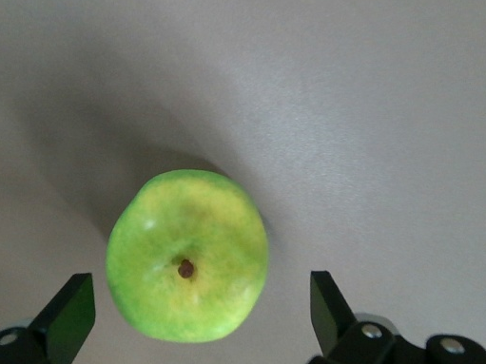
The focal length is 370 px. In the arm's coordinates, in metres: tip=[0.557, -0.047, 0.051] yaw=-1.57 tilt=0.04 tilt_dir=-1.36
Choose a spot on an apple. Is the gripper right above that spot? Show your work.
Apple: pixel (187, 252)
Going straight down, the gripper lands at: (202, 278)
Offset right in the picture: about -0.005 m
Offset up in the picture: about 0.020 m
Picture right, in the arm's axes = (cos(yaw), sin(yaw)) = (cos(-1.57), sin(-1.57)) = (0.001, -1.000)
Picture up, in the arm's axes = (-sin(yaw), cos(yaw)) = (1.000, 0.001)
Move = offset right * picture right + offset up * picture up = -0.005 * (0.001, -1.000) + 0.020 * (1.000, 0.001) = (0.020, 0.005) m
Target = tip + move = (0.557, -0.047) + (0.020, 0.005) = (0.577, -0.042) m
Length of the move = sqrt(0.020^2 + 0.005^2) = 0.021 m
Lined up (within 0.02 m)? 0.021 >= 0.02, so no
